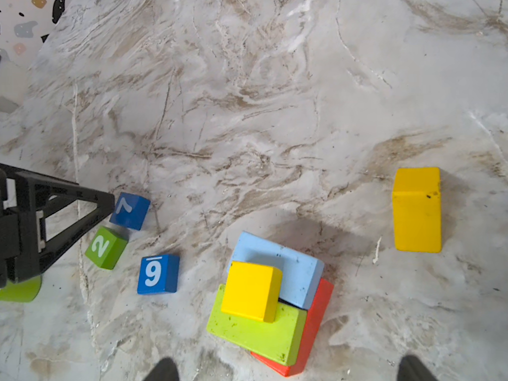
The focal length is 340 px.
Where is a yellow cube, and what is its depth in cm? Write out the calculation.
Position in the image: (417, 198)
Opposite edges: (393, 211), (440, 209)
Apparent size = √((440 − 393)² + (211 − 209)²) = 47 px
Physical size ≈ 2.9 cm
Depth = focal length × physical size / apparent size = 340 × 2.9 / 47 = 21.0 cm
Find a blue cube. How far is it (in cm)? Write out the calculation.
Position in the image: (160, 267)
Opposite edges: (139, 274), (177, 274)
Apparent size = 177 − 139 = 38 px
Physical size ≈ 3.3 cm
Depth = focal length × physical size / apparent size = 340 × 3.3 / 38 = 29.5 cm
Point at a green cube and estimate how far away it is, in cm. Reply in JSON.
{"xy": [107, 246], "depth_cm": 32.0}
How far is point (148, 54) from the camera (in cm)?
43.1
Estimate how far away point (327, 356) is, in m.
0.227
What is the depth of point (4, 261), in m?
0.214
